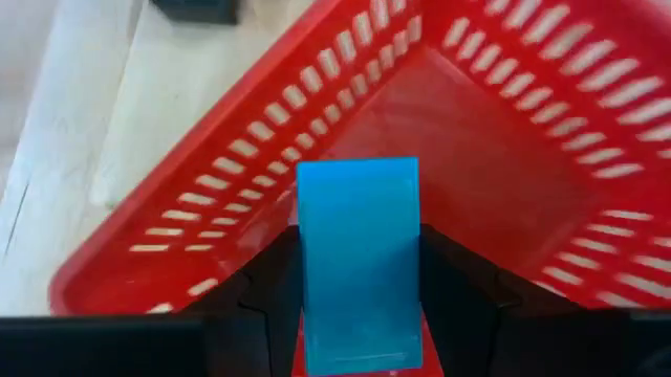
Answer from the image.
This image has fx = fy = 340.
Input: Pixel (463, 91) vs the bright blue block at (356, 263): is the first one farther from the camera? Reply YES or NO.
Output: YES
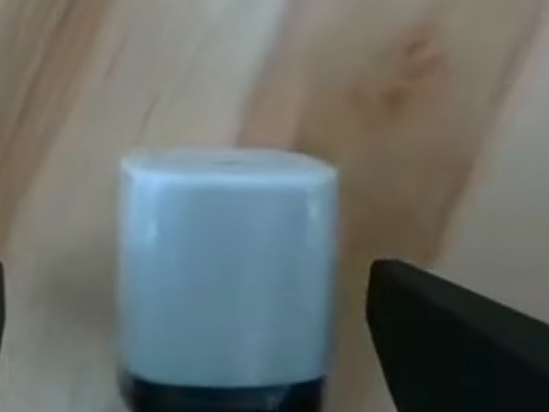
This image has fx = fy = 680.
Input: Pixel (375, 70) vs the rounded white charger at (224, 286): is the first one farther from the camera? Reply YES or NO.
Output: YES
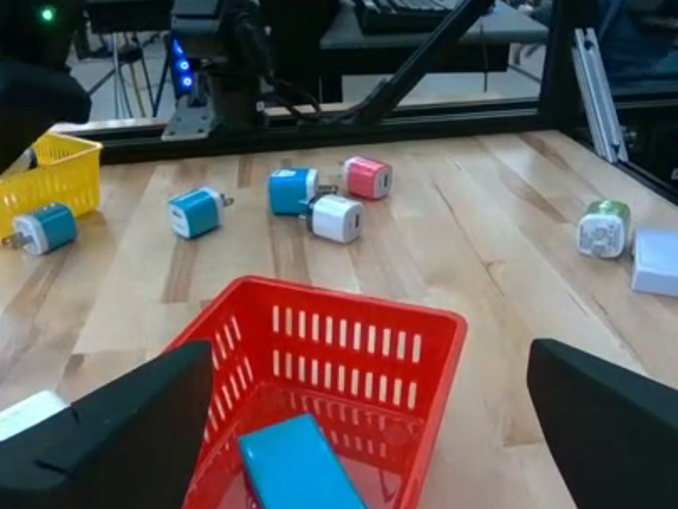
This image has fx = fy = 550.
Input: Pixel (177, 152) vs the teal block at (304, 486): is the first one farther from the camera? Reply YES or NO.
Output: YES
